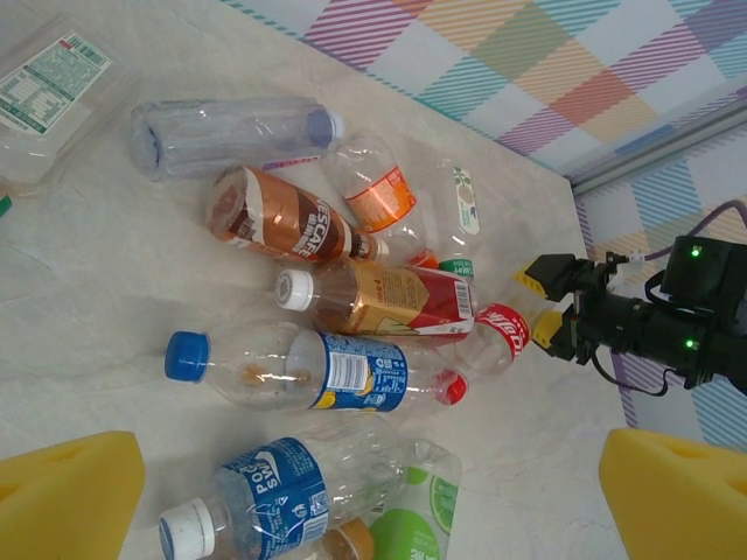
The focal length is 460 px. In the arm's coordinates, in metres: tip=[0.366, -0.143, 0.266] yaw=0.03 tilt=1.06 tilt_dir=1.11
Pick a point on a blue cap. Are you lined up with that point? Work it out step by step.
Blue cap: pixel (188, 352)
Spot straight below the gripper: (100, 478)
Error right in the picture ≈ 0.024 m
Error up in the picture ≈ 0.068 m
Picture right, in the arm's axes = (cos(yaw), sin(yaw)) = (cos(0.03), sin(0.03)) = (1.000, 0.030)
Picture up, in the arm's axes = (-sin(yaw), cos(yaw)) = (-0.030, 1.000)
Move = error right * picture right + error up * picture up = 0.024 * (1.000, 0.030) + 0.068 * (-0.030, 1.000) = (0.022, 0.069) m
Target = tip + move = (0.366, -0.143) + (0.022, 0.069) = (0.388, -0.074) m
Length of the move = sqrt(0.022^2 + 0.069^2) = 0.072 m
Lined up (within 0.02 m)? 0.072 >= 0.02, so no
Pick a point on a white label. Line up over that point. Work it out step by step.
White label: pixel (40, 90)
Spot straight below the gripper: (100, 478)
Error right in the picture ≈ -0.083 m
Error up in the picture ≈ 0.194 m
Picture right, in the arm's axes = (cos(yaw), sin(yaw)) = (cos(0.03), sin(0.03)) = (1.000, 0.030)
Picture up, in the arm's axes = (-sin(yaw), cos(yaw)) = (-0.030, 1.000)
Move = error right * picture right + error up * picture up = -0.083 * (1.000, 0.030) + 0.194 * (-0.030, 1.000) = (-0.089, 0.192) m
Target = tip + move = (0.366, -0.143) + (-0.089, 0.192) = (0.277, 0.049) m
Length of the move = sqrt((-0.089)^2 + 0.192^2) = 0.212 m
Lined up before moving (within 0.02 m)? 0.212 >= 0.02, so no
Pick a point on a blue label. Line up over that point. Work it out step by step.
Blue label: pixel (281, 471)
Spot straight below the gripper: (100, 478)
Error right in the picture ≈ 0.087 m
Error up in the picture ≈ 0.003 m
Picture right, in the arm's axes = (cos(yaw), sin(yaw)) = (cos(0.03), sin(0.03)) = (1.000, 0.030)
Picture up, in the arm's axes = (-sin(yaw), cos(yaw)) = (-0.030, 1.000)
Move = error right * picture right + error up * picture up = 0.087 * (1.000, 0.030) + 0.003 * (-0.030, 1.000) = (0.087, 0.006) m
Target = tip + move = (0.366, -0.143) + (0.087, 0.006) = (0.453, -0.137) m
Length of the move = sqrt(0.087^2 + 0.006^2) = 0.087 m
Lined up before moving (within 0.02 m)? 0.087 >= 0.02, so no
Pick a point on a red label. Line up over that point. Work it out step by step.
Red label: pixel (496, 315)
Spot straight below the gripper: (100, 478)
Error right in the picture ≈ 0.323 m
Error up in the picture ≈ 0.155 m
Picture right, in the arm's axes = (cos(yaw), sin(yaw)) = (cos(0.03), sin(0.03)) = (1.000, 0.030)
Picture up, in the arm's axes = (-sin(yaw), cos(yaw)) = (-0.030, 1.000)
Move = error right * picture right + error up * picture up = 0.323 * (1.000, 0.030) + 0.155 * (-0.030, 1.000) = (0.318, 0.165) m
Target = tip + move = (0.366, -0.143) + (0.318, 0.165) = (0.684, 0.022) m
Length of the move = sqrt(0.318^2 + 0.165^2) = 0.358 m
Lined up before moving (within 0.02 m)? 0.358 >= 0.02, so no
